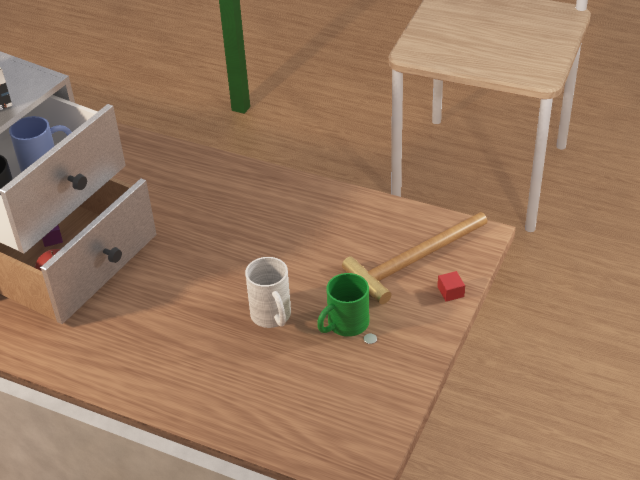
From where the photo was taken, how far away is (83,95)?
3.416m

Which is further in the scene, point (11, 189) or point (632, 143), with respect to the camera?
point (632, 143)

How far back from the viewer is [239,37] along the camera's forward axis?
3.134 metres

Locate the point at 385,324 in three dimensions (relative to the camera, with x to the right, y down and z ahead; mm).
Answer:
(111, 143, 1811)

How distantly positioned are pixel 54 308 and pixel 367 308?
0.527 meters

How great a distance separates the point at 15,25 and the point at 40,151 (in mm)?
2110

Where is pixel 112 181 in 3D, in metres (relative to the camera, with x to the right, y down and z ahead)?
(-0.375, -0.106, 1.933)

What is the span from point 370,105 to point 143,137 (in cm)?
122.9

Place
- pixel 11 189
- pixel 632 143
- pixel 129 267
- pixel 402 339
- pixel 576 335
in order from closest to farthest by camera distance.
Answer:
1. pixel 11 189
2. pixel 402 339
3. pixel 129 267
4. pixel 576 335
5. pixel 632 143

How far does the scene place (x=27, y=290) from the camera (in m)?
1.819

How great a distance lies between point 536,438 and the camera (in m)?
2.370

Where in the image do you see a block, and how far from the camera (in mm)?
[451,286], 1829 mm

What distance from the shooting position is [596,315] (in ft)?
8.641

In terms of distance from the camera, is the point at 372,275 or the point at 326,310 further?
the point at 372,275

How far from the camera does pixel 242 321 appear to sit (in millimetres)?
1829

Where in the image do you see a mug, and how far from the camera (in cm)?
(268, 298), 176.7 cm

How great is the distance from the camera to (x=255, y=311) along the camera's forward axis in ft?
5.905

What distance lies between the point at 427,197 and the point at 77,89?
4.033ft

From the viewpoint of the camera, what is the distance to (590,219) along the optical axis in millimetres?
2892
